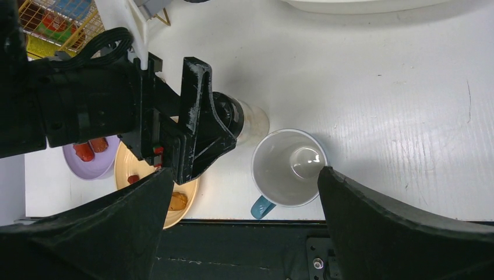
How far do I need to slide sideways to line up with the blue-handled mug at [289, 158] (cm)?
6.0 centimeters right

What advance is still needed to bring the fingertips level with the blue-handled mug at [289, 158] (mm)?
126 millimeters

